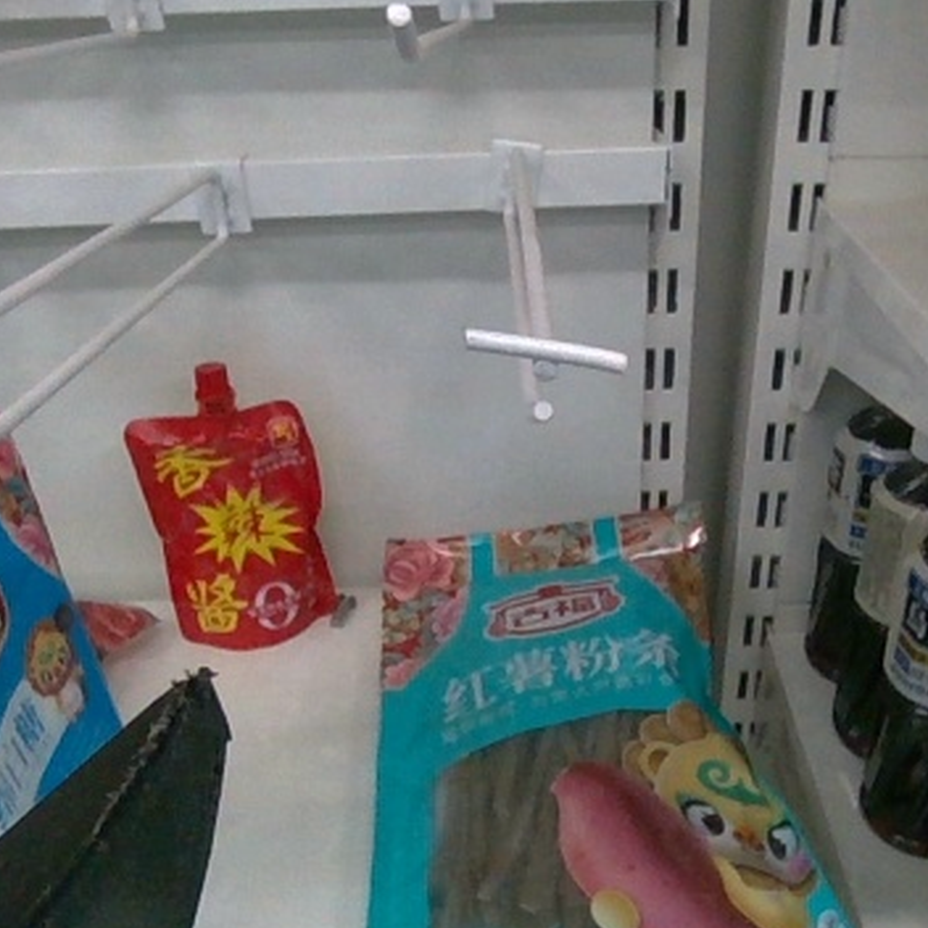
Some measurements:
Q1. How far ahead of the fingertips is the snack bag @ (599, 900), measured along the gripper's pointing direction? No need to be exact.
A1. 20 centimeters

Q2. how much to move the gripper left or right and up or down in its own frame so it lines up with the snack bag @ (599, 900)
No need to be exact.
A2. right: 1 centimeter, down: 28 centimeters

